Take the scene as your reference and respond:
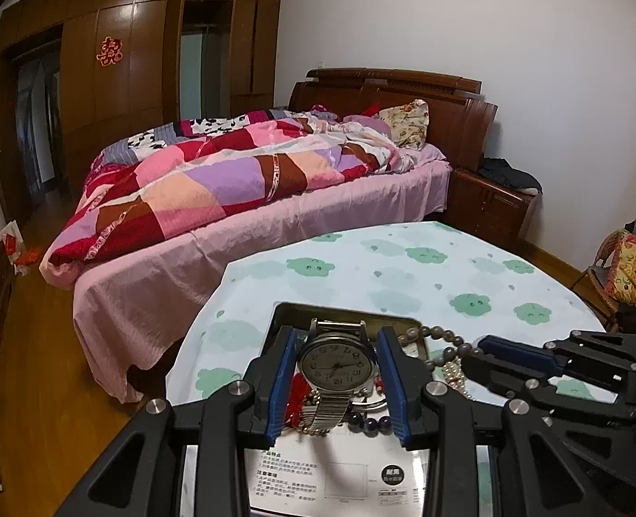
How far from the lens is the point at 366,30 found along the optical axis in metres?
1.889

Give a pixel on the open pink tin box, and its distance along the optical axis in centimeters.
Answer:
[346,502], 14.7 centimeters

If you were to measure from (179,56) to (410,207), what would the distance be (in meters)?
2.613

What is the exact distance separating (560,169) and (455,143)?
0.746 m

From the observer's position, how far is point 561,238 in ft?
4.440

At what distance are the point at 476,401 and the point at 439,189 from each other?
1643 mm

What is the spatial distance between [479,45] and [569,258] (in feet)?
5.239

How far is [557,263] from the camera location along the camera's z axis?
1411 mm

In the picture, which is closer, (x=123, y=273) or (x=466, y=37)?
(x=123, y=273)

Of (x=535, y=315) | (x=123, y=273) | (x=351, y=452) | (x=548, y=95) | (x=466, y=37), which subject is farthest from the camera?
(x=466, y=37)

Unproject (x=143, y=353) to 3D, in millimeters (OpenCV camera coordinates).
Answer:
(-533, 285, 706)

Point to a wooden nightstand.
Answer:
(488, 202)

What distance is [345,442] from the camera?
0.195 meters

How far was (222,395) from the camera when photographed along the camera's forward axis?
74 millimetres

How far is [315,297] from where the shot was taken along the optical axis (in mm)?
349

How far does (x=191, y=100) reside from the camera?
312.0 centimetres

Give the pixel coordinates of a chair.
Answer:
[599,274]

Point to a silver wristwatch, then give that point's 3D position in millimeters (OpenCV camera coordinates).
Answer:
(336,363), at (7, 44, 113)

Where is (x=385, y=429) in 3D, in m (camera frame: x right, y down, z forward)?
(0.056, 0.145, 0.204)

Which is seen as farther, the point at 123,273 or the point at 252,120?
the point at 252,120

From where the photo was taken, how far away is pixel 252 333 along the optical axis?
292 millimetres
